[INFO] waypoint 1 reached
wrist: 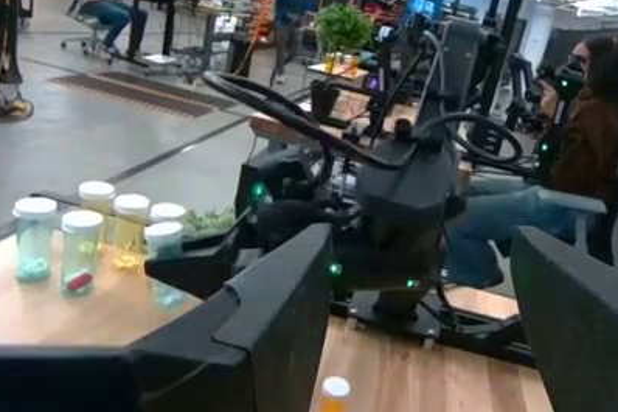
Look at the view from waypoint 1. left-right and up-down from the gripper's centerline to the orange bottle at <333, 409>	6.0 cm to the left, 32.1 cm down.
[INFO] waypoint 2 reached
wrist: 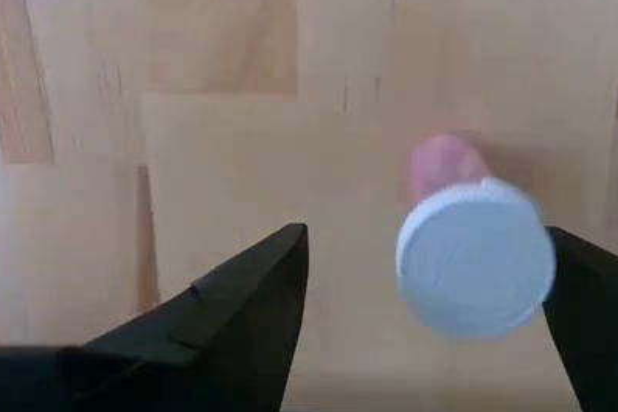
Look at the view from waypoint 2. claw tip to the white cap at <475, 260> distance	2.4 cm.
